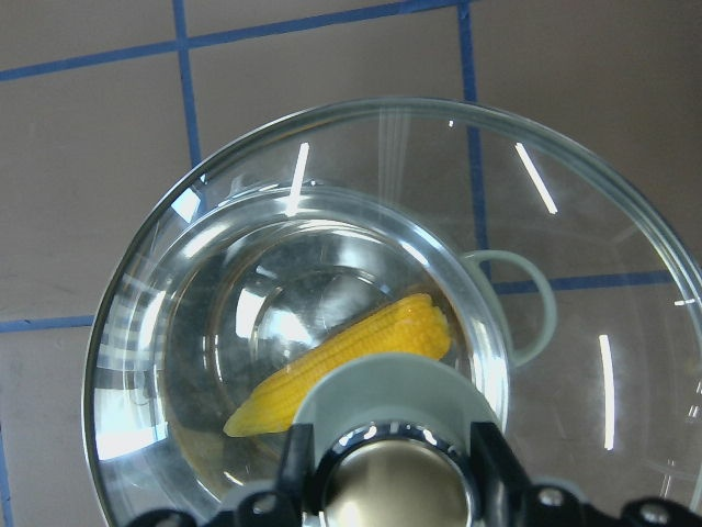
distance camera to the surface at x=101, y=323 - 0.20 metres
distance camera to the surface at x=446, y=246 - 0.28 metres
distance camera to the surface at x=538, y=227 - 0.40 metres
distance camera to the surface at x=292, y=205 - 0.23 metres
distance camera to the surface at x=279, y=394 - 0.29 metres
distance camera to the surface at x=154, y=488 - 0.22 metres
